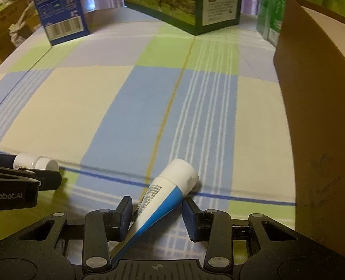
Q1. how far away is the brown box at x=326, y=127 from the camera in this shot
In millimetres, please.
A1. Estimated at 132 millimetres.

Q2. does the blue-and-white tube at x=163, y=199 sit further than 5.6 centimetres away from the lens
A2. yes

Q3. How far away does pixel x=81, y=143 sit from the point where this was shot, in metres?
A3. I'd estimate 0.213 metres.

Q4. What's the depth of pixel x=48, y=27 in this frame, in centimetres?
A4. I'd estimate 32.7 centimetres.

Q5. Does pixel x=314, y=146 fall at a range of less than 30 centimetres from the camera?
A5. yes

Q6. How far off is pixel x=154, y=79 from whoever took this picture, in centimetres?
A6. Approximately 26.9 centimetres.

